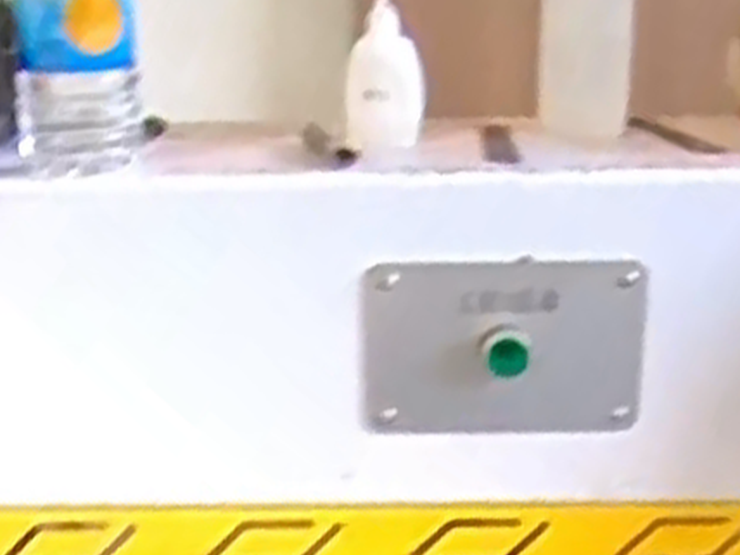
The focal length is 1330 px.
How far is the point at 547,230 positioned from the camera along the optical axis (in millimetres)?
711

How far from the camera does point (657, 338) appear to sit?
2.415 ft

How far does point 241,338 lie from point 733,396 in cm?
27.6

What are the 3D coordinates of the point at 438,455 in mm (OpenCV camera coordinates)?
(38, 101, 756)

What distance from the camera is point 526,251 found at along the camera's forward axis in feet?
2.359

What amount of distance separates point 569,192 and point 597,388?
11.4 centimetres

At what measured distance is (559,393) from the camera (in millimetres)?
743

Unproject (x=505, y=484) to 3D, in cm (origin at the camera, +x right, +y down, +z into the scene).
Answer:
(7.7, 11.8, 76.2)

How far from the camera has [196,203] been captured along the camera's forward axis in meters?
0.711

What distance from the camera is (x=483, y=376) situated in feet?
2.422

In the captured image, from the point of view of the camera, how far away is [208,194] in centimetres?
70.7

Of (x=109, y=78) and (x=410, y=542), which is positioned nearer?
(x=109, y=78)

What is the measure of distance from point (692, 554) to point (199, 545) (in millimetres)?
283

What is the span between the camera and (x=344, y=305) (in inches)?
28.72

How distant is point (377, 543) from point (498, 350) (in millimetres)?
136

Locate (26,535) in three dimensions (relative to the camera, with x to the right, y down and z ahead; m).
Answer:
(-0.203, 0.152, 0.773)

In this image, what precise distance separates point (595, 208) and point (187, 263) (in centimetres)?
22.2

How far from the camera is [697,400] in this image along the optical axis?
2.456 feet

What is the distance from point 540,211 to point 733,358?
0.140 meters
